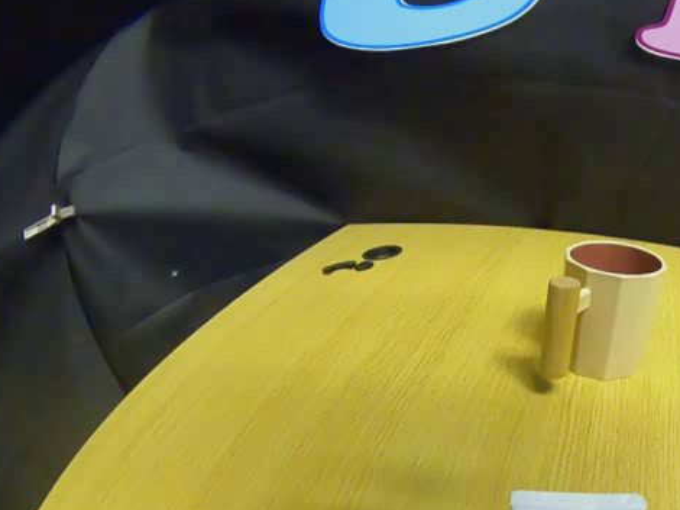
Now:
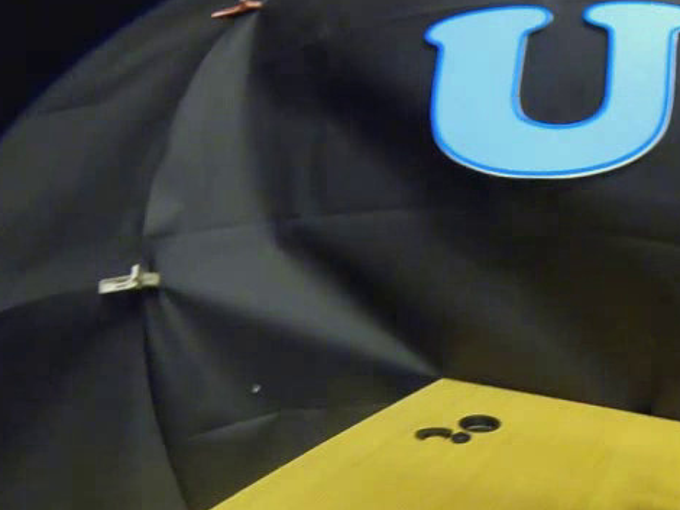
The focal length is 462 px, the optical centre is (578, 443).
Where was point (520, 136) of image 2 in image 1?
[401, 19]
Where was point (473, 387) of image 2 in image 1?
[377, 226]
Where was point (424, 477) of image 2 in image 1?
[330, 300]
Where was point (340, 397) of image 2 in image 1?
[252, 261]
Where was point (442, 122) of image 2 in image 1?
[328, 21]
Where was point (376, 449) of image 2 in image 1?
[287, 290]
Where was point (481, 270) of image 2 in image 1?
[370, 126]
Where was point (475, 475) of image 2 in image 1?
[377, 291]
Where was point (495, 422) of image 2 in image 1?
[397, 249]
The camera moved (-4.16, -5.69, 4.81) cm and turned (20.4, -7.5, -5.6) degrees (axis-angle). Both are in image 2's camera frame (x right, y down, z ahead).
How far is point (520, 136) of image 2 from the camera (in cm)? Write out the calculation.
Match in image 1: (401, 19)
Lens distortion: too large to triangulate
Depth by eye ≈ 41.4 cm
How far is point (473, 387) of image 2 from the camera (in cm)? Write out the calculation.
Match in image 1: (377, 226)
Lens distortion: too large to triangulate
Depth by eye ≈ 64.8 cm
